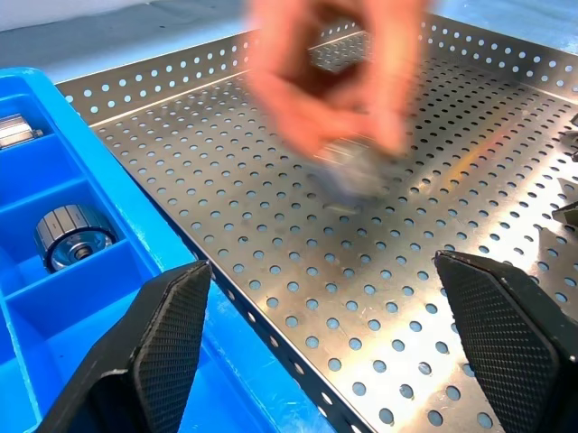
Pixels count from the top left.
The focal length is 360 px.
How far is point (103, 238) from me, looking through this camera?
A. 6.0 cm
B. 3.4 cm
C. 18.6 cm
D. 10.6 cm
C
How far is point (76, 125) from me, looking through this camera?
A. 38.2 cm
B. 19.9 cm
B
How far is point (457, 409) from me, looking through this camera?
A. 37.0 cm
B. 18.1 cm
B
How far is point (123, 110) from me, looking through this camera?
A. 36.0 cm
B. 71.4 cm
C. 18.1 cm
A
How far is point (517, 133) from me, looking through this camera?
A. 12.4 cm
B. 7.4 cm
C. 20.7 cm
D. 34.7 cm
D
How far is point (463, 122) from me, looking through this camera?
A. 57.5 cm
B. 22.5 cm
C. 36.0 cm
C
